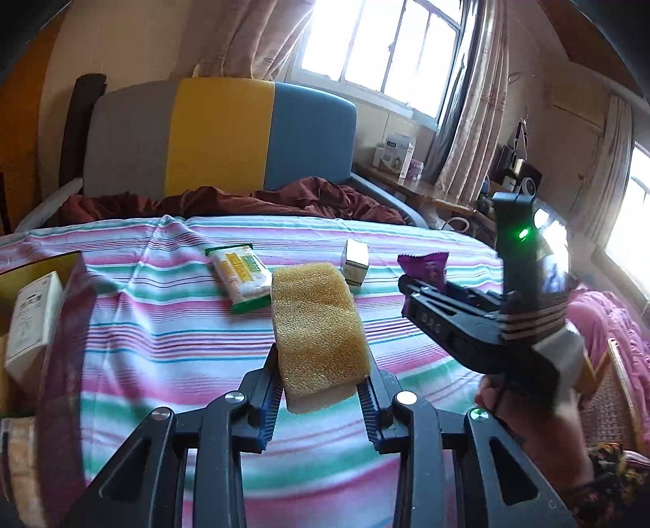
### If the tan sponge were pushed sideways until it fit snugly against the purple packet seen at (427, 268), which way would it travel in the photo, right or left?
Options: right | left
right

### With fake shallow focus locked on the nearest part of the scene, which of the purple packet seen at (427, 268) or the tan sponge would look softer?
Options: the purple packet | the tan sponge
the purple packet

### Scanning upward from the bottom edge of the image, which of the tan sponge or the purple packet seen at (427, 268) do you hit last?
Options: the purple packet | the tan sponge
the purple packet

### In a depth map from this camera where larger values mean farther, would the purple packet seen at (427, 268) have a larger value than the tan sponge?
Options: no | yes
yes

### Suppose an object were set at the exact midpoint of the purple packet seen at (427, 268) and the tan sponge. Would it show up left of the purple packet seen at (427, 268) in the image?
Options: no | yes
yes

